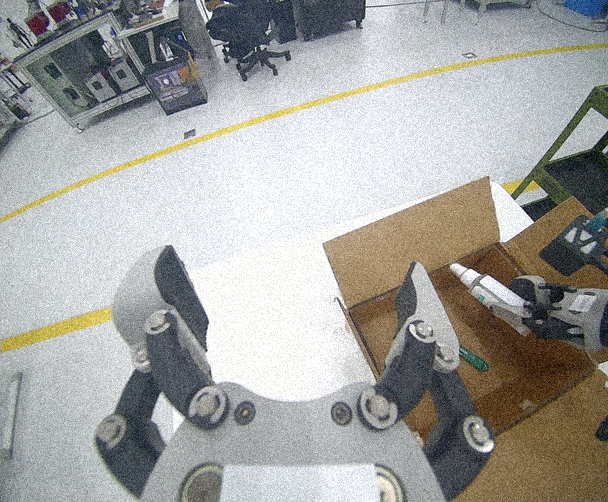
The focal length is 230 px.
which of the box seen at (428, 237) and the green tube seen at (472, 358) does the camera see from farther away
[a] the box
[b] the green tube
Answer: [b]
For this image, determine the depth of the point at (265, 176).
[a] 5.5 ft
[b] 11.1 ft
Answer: [a]
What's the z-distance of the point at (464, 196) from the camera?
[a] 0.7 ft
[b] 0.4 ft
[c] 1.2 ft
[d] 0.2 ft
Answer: [c]
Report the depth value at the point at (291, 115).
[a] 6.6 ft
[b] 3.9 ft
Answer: [a]
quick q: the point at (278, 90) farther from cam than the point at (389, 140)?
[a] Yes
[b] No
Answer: [a]
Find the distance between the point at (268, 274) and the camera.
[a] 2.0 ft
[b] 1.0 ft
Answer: [a]
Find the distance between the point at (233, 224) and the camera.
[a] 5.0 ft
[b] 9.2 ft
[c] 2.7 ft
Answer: [a]
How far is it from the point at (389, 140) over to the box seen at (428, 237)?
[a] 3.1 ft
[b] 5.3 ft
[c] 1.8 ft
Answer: [b]
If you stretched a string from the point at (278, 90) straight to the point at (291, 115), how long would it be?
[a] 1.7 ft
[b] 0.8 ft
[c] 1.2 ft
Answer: [a]
